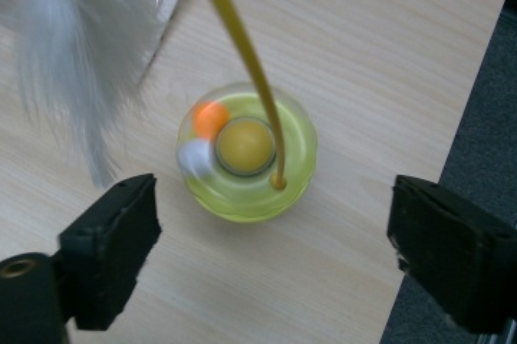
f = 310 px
5.1 inches wide hole, the yellow-green round cat toy pass or not
Answer in JSON.
Answer:
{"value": true}
